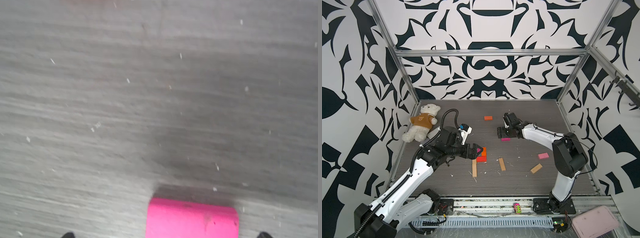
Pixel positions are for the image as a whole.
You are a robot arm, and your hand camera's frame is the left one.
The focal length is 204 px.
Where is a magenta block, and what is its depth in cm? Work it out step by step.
Position in the image: (191, 229)
Edges: (146, 224), (238, 236)
Size in the image = √((238 − 146)² + (236 − 224)²) = 93 px
Physical size ≈ 5.9 cm
Depth = focal length × physical size ÷ size in the image = 204 × 5.9 ÷ 93 = 12.9 cm
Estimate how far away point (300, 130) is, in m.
0.141
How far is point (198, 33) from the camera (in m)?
0.153
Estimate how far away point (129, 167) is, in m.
0.154
